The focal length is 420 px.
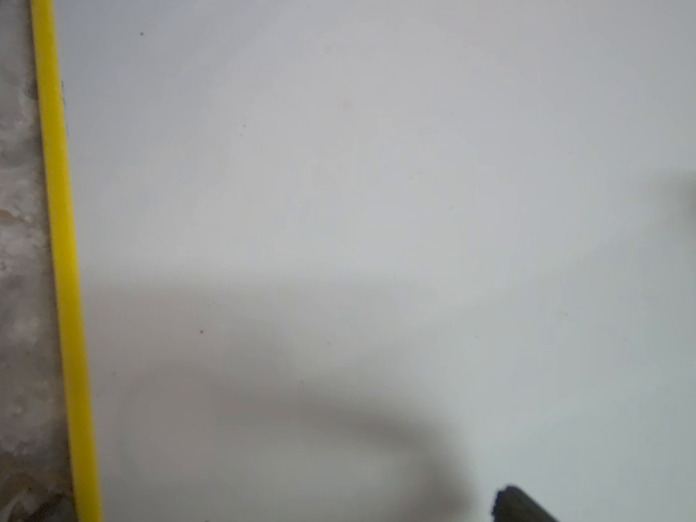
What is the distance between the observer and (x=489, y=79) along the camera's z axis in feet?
0.43

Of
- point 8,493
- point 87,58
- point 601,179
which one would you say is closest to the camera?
point 8,493

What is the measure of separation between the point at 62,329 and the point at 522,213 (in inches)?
4.83

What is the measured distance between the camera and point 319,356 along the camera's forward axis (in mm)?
106

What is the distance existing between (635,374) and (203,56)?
0.471 ft

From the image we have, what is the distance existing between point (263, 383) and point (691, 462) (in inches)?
4.62

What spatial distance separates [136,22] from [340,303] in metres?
0.09

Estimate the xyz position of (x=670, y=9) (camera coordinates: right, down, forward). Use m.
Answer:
(0.101, -0.075, 0.153)

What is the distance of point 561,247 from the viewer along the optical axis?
0.409ft

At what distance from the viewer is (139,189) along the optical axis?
0.10m

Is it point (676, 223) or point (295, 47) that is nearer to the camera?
point (295, 47)

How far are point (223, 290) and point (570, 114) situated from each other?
0.11 m

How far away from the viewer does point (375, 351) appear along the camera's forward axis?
109 millimetres

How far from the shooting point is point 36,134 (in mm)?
100

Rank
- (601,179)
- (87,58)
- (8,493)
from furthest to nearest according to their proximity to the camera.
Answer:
1. (601,179)
2. (87,58)
3. (8,493)

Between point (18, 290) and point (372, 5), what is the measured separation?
119 mm

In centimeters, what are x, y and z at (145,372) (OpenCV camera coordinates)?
(-5.1, 2.6, 9.9)

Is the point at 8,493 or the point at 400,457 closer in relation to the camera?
the point at 8,493

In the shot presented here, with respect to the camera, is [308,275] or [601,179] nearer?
[308,275]

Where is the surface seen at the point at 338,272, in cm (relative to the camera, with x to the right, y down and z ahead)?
(-0.3, 0.3, 10.7)

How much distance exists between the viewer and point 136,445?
9.7 cm

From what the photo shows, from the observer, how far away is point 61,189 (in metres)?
0.10

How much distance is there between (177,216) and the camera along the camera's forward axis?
0.10m
